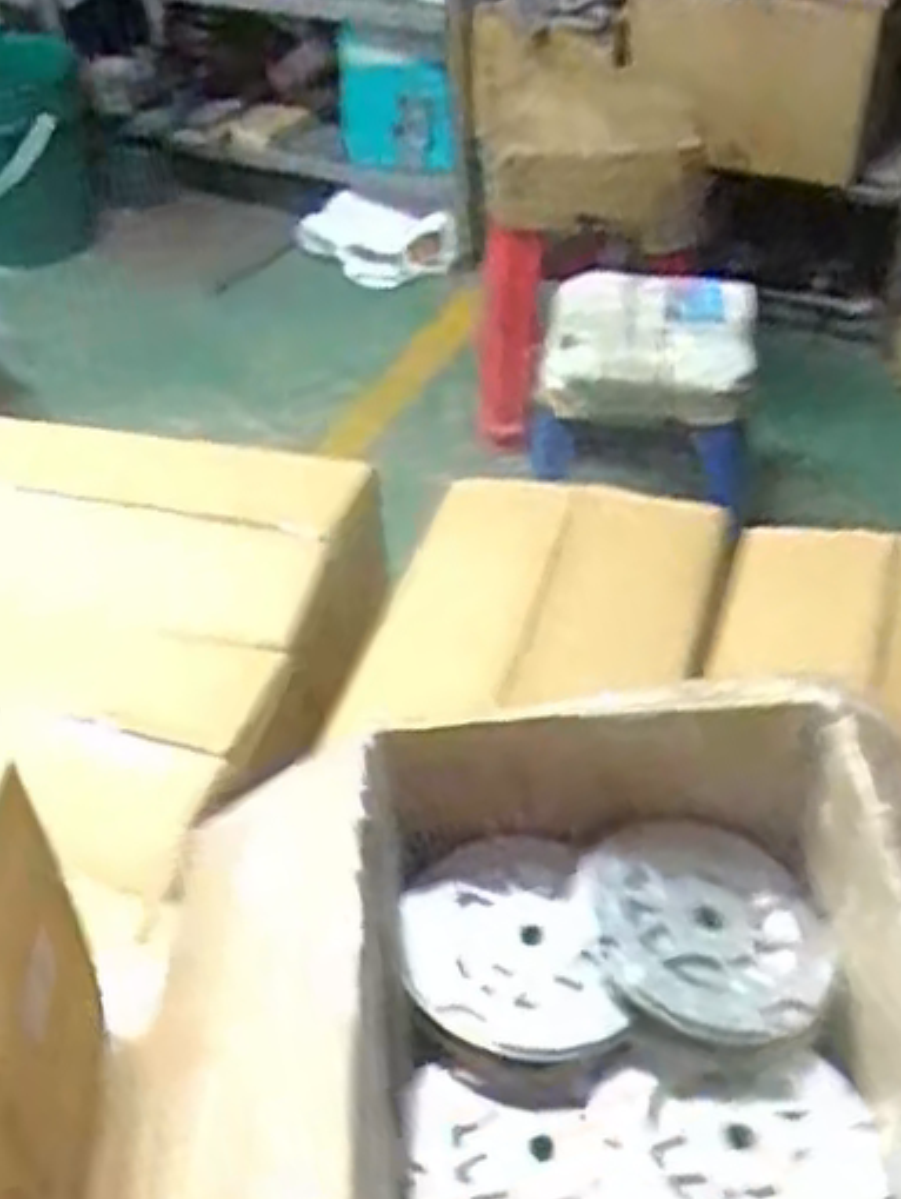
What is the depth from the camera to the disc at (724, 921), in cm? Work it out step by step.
Opposite edges: (591, 933), (829, 933)
True size across the line of sight ≈ 12.7 cm
Size in pixels = 829 - 591 = 238 px
Focal length ≈ 1420 px
Distance = focal length * true size / size in pixels = 1420 * 12.7 / 238 = 75.8 cm
